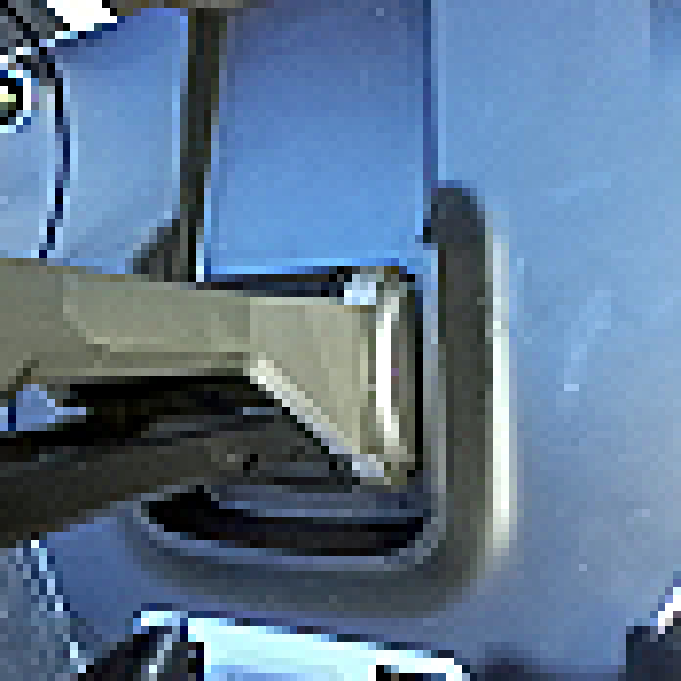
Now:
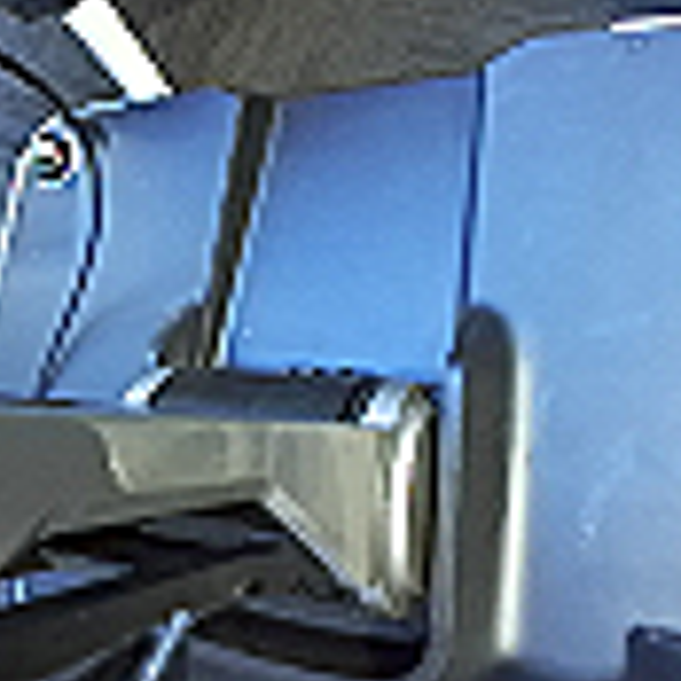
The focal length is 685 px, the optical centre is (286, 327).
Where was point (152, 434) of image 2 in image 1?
[128, 294]
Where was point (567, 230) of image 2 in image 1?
[526, 101]
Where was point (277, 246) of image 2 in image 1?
[243, 158]
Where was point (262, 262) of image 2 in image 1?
[230, 176]
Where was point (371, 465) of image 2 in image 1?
[354, 340]
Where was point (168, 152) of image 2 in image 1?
[122, 78]
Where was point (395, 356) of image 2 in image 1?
[369, 248]
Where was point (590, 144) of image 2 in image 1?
[542, 12]
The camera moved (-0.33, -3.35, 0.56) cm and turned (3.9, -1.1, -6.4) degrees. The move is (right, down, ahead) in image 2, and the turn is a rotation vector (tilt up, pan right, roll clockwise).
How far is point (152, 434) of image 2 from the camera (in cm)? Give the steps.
Same point in image 1: (128, 294)
Lens distortion: small
With the camera's turn undone = (128, 294) rotated by (-3.9, 1.1, 6.4) degrees = (144, 324)
Parallax in y = 324 - 434 = -110 px
Pixels from centre = 324 - 327 = -3 px
Depth = (focal length * move down - pixels from centre * move ahead) / parallax = (685 * (-3.35) - (-3) * 0.56) / (-110) = (-2294.75 - (-1.68)) / (-110) = -2293.07 / (-110) = 20.8 cm
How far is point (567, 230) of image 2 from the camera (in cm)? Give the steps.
Same point in image 1: (526, 101)
Lens distortion: small
With the camera's turn undone = (526, 101) rotated by (-3.9, 1.1, 6.4) degrees = (557, 178)
Parallax in y = 178 - 230 = -52 px
Pixels from centre = 178 - 327 = -149 px
Depth = (focal length * move down - pixels from centre * move ahead) / parallax = (685 * (-3.35) - (-149) * 0.56) / (-52) = (-2294.75 - (-83.44)) / (-52) = -2211.31 / (-52) = 42.5 cm
